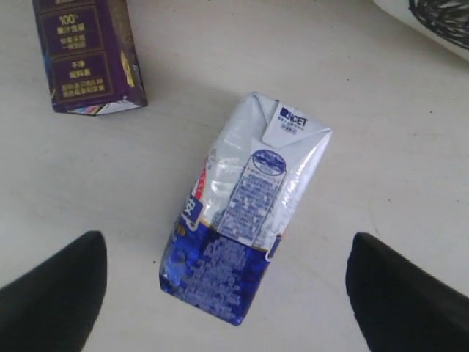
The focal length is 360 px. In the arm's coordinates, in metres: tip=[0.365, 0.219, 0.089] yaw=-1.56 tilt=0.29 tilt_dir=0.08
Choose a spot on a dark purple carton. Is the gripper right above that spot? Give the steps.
Dark purple carton: at (84, 55)
Spot straight below the gripper: (232, 225)
Offset right in the picture ~ -0.066 m
Offset up in the picture ~ 0.074 m
Picture right, in the arm's axes = (cos(yaw), sin(yaw)) = (cos(-1.56), sin(-1.56)) = (0.011, -1.000)
Picture up, in the arm's axes = (-sin(yaw), cos(yaw)) = (1.000, 0.011)
Move = offset right * picture right + offset up * picture up = -0.066 * (0.011, -1.000) + 0.074 * (1.000, 0.011) = (0.073, 0.067) m
New position = tip + move = (0.365, 0.219) + (0.073, 0.067) = (0.438, 0.286) m
Distance to move = sqrt(0.073**2 + 0.067**2) = 0.099 m
Lined up (within 0.02 m)? 0.099 >= 0.02, so no
